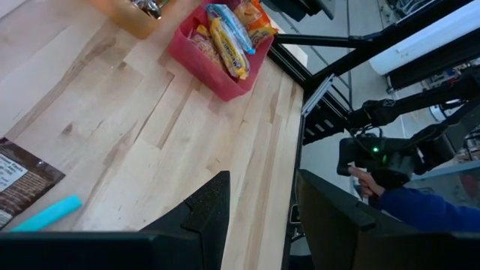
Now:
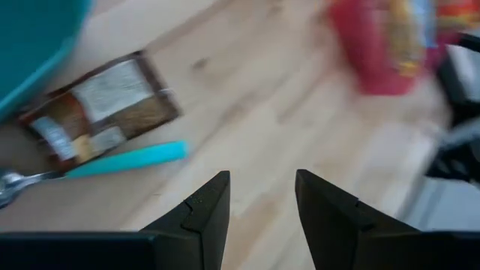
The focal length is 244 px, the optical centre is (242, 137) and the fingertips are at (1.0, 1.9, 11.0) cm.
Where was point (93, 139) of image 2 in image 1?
out of view
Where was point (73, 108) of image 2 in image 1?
out of view
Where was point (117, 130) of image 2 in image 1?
[1, 212]
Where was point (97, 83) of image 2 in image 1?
out of view
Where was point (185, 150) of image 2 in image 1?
[80, 200]
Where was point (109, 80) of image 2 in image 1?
out of view
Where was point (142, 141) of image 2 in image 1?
[36, 208]
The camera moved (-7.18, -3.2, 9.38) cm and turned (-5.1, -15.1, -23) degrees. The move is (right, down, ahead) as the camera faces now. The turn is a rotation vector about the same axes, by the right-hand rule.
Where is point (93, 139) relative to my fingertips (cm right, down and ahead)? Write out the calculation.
Match in image 1: out of view, so can't triangulate
Depth by eye ≈ 21.2 cm
Right of the camera ≈ -13.1 cm
Down from the camera ≈ 0.2 cm
Offset = (right, down, depth) - fingertips = (-13.1, 0.2, 21.2) - (1.0, 1.9, 11.0) = (-14.1, -1.7, 10.2) cm
Between the fingers? no
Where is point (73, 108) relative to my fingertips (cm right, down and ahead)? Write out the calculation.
Match in image 1: out of view, so can't triangulate
Depth by eye ≈ 20.1 cm
Right of the camera = (x - centre x) * depth / focal length = (73 - 242) * 20.1 / 244 = -13.9 cm
Down from the camera = (y - centre y) * depth / focal length = (108 - 137) * 20.1 / 244 = -2.4 cm
Offset = (right, down, depth) - fingertips = (-13.9, -2.4, 20.1) - (1.0, 1.9, 11.0) = (-14.9, -4.3, 9.1) cm
Between the fingers? no
